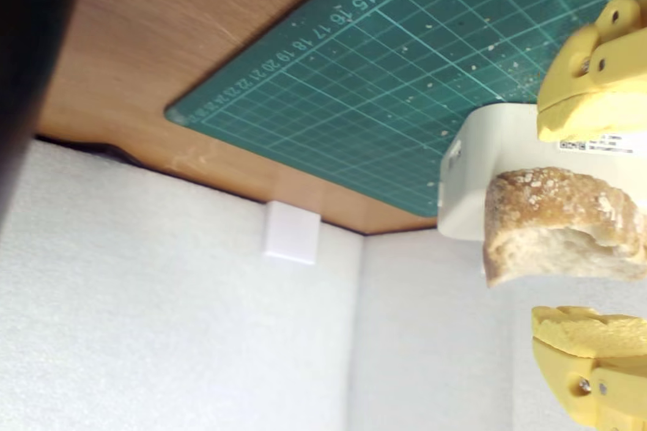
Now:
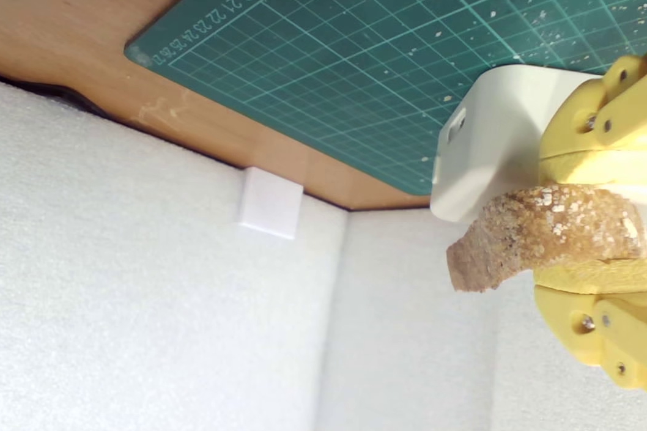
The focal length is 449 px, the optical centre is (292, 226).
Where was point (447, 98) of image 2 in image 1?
[444, 133]
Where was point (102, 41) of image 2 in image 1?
[144, 105]
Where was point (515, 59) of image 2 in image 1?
[498, 99]
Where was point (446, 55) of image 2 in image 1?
[439, 100]
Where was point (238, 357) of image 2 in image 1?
[270, 379]
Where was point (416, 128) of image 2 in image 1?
[419, 158]
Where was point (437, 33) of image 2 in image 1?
[429, 84]
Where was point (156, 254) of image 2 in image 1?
[191, 285]
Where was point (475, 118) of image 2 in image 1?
[469, 148]
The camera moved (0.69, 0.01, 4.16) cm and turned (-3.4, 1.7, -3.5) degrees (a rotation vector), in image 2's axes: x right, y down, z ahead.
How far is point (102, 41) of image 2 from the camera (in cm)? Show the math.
Match in image 1: (144, 105)
Lens distortion: small
Without the rotation = (144, 105) rotated by (3.4, -1.7, 3.5) degrees = (135, 65)
Disparity in x = 135 − 102 = 33 px
Pixels from centre = 135 − 292 = -157 px
Depth = (focal length × move right − pixels from centre × move ahead) ÷ disparity = (449 × 0.69 − (-157) × 4.16) ÷ 33 = (309.81 − (-653.12)) ÷ 33 = 962.93 ÷ 33 = 29.2 cm
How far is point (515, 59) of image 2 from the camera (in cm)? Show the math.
Match in image 1: (498, 99)
Lens distortion: small
Without the rotation = (498, 99) rotated by (3.4, -1.7, 3.5) degrees = (494, 84)
Disparity in y = 84 − 59 = 25 px
Pixels from centre = 84 − 226 = -142 px
Depth = (focal length × move down − pixels from centre × move ahead) ÷ disparity = (449 × 0.01 − (-142) × 4.16) ÷ 25 = (4.49 − (-590.72)) ÷ 25 = 595.21 ÷ 25 = 23.8 cm
